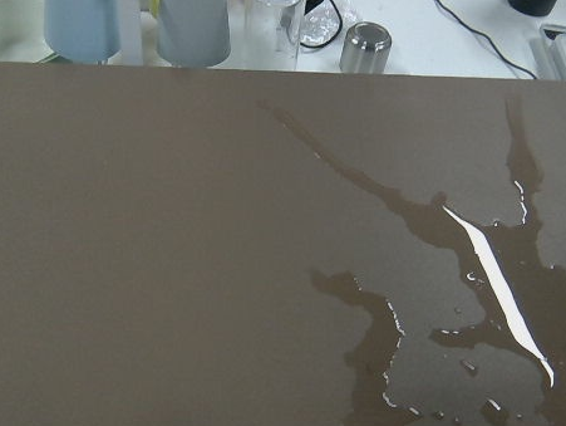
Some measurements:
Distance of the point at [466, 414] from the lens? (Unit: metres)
Approximately 0.354 m.
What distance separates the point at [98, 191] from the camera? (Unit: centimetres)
Estimated at 43.2 cm.
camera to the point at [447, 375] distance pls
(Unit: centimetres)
Close to 36.9 cm.
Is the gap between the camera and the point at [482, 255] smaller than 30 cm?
nope
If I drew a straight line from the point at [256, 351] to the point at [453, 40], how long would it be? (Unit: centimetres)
About 61.1 cm, straight-line.
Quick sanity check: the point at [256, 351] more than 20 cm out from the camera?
yep
